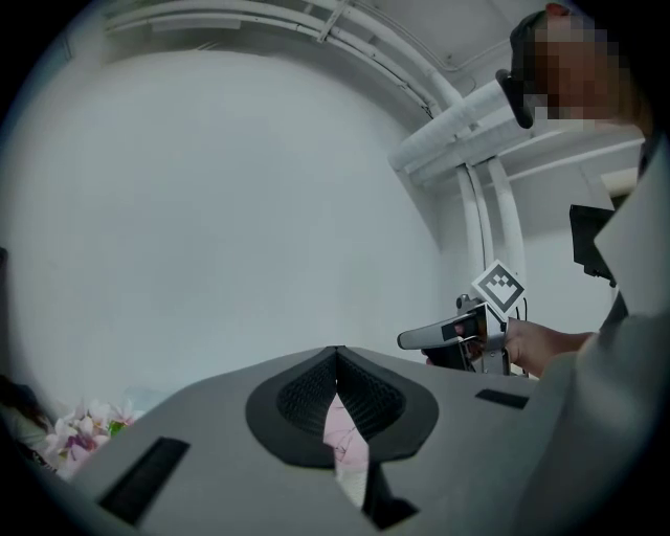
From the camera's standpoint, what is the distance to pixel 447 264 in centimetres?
103.0

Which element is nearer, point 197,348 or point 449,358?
point 449,358

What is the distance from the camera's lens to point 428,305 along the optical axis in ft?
3.023

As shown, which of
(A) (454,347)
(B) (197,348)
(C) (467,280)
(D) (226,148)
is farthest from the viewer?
(C) (467,280)

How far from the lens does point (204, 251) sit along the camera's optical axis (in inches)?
15.57

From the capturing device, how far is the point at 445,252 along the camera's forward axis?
1.052m

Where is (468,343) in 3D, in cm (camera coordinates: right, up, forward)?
(17.9, -10.1, 16.4)

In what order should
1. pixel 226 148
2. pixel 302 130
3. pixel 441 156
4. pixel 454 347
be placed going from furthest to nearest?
pixel 441 156
pixel 302 130
pixel 226 148
pixel 454 347

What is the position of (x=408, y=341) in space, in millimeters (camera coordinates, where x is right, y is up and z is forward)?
(95, -95, 184)

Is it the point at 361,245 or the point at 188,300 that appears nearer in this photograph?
the point at 188,300

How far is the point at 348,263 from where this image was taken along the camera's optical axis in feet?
2.109

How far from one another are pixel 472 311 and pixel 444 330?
0.052 metres

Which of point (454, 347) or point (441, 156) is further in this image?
point (441, 156)

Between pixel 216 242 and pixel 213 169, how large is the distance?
10.62 inches

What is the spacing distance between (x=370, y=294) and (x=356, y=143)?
0.824 m

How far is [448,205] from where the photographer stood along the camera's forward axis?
1.041 metres

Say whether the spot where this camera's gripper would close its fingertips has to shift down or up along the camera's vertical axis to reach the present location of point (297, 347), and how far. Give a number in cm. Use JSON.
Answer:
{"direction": "down", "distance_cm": 21.7}

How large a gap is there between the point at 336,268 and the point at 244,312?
1.181 feet

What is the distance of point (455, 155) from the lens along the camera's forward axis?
2.223 feet

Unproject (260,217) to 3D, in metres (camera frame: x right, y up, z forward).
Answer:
(-0.252, 0.174, 0.486)

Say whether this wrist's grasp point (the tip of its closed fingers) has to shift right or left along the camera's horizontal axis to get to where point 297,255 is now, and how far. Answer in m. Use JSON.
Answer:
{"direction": "left", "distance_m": 0.139}

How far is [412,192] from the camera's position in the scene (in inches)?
38.07

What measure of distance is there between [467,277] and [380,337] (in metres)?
0.767

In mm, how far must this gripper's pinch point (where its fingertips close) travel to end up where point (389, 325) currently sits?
712

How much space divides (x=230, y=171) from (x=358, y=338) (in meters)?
0.813

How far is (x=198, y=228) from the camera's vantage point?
15.27 inches

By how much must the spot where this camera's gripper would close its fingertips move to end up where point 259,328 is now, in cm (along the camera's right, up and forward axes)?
(-24.9, -13.4, 34.6)
